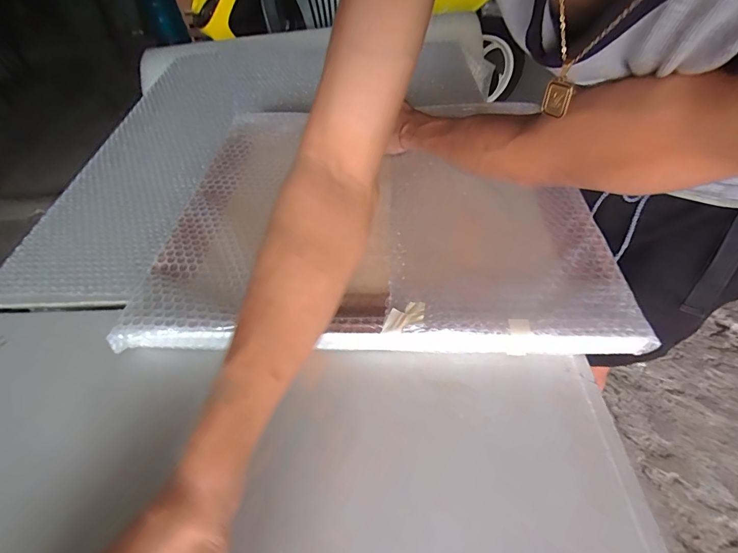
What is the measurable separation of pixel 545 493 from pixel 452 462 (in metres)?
0.07

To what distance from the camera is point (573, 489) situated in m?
0.30

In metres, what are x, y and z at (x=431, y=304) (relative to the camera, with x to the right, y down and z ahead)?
(0.063, 0.028, 0.364)

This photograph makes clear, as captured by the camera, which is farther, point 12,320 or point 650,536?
point 12,320

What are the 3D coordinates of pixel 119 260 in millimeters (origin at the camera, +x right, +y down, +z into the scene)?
(-326, -21, 480)

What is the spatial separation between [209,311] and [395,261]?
0.20 meters

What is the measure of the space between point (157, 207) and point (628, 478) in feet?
2.09

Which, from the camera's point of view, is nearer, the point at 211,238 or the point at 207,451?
the point at 207,451

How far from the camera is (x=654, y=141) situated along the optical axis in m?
0.21

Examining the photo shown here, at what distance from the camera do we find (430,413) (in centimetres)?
33.9

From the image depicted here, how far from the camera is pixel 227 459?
0.21 m

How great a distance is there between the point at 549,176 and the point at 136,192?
57.6 cm

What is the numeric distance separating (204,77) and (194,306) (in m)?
0.69

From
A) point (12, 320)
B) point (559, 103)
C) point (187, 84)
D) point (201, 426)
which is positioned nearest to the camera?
point (559, 103)

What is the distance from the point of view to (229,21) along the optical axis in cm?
145.9

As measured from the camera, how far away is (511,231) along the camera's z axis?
1.433ft

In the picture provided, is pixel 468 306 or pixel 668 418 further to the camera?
pixel 668 418

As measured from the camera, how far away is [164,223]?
0.53 m

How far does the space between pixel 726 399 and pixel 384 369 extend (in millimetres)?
1249

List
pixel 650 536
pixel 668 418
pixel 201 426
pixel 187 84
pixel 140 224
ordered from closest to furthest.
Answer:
pixel 201 426, pixel 650 536, pixel 140 224, pixel 187 84, pixel 668 418

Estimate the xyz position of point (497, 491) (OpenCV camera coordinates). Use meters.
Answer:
(0.106, 0.178, 0.303)

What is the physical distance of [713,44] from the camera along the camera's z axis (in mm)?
161

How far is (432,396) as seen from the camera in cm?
34.6
